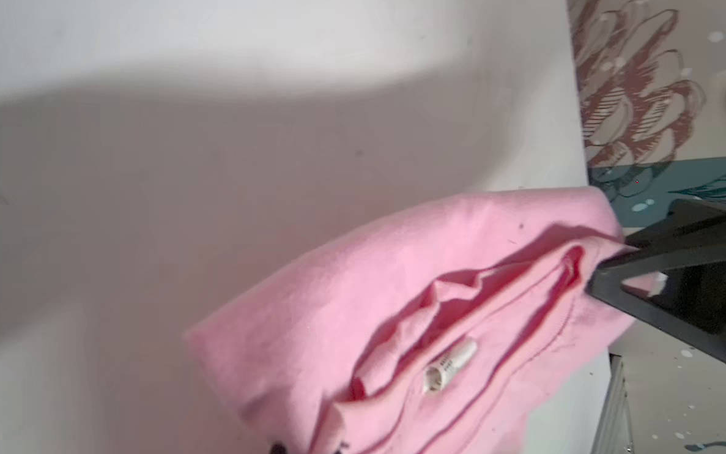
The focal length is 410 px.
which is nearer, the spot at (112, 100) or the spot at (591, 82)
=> spot at (112, 100)
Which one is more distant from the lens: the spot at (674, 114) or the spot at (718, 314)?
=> spot at (674, 114)
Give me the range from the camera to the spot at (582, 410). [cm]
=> 53.2
